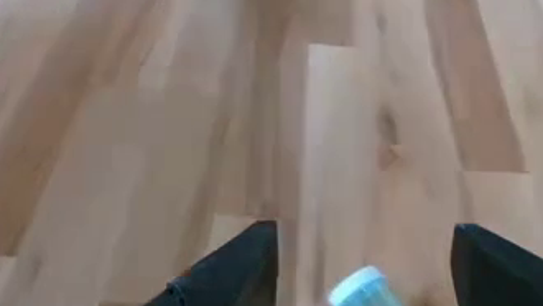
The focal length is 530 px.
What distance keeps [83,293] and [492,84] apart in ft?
0.902

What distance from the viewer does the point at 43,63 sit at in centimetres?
34.5

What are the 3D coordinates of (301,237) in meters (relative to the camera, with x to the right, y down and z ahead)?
(0.016, 0.043, 0.268)

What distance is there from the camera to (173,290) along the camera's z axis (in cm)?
7.5

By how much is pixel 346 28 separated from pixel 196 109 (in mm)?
128

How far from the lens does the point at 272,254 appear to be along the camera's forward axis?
0.092 meters

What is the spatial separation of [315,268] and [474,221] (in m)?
0.091

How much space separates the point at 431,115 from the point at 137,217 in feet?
0.599

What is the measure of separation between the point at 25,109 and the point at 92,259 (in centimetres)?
11.2

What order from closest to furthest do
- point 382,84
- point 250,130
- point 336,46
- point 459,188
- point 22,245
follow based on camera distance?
point 22,245 < point 459,188 < point 250,130 < point 382,84 < point 336,46

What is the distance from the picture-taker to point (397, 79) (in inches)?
13.59

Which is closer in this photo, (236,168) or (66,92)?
(236,168)

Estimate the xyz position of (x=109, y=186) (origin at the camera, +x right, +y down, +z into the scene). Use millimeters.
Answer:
(-83, 18, 286)

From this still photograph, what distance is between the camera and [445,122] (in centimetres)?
32.2

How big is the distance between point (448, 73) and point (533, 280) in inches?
11.71

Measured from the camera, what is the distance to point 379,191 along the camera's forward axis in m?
0.287

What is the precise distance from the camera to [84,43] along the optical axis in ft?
1.175

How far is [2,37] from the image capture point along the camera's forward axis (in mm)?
360

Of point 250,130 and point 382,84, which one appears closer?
point 250,130

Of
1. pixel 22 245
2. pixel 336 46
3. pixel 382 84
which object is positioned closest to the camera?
pixel 22 245

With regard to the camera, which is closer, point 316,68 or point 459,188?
point 459,188

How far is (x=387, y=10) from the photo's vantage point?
1.291 feet

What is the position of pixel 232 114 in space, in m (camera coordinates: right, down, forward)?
(-0.022, -0.023, 0.321)
